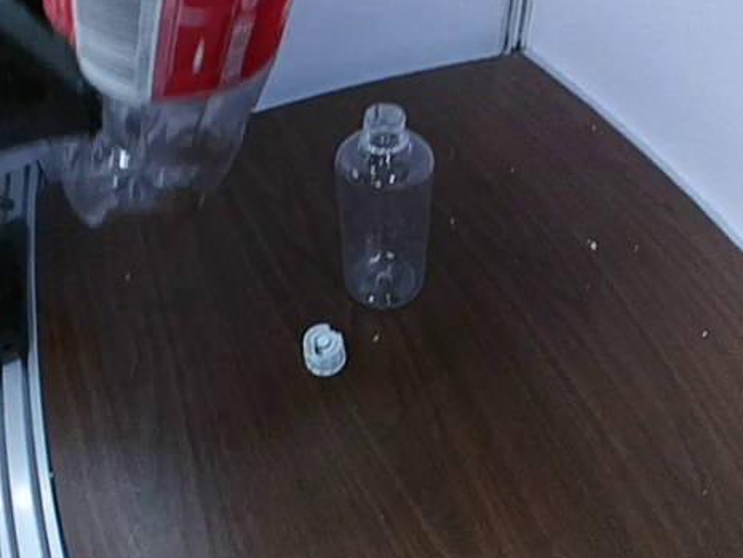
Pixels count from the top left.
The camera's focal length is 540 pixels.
Operator: The white cap at (325, 357) vs the bottle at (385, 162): which is smaller in real life?
Robot: white cap
Operator: The bottle remains still. In the picture, must the white cap at (325, 357) travel down or up to get to it?
Robot: up
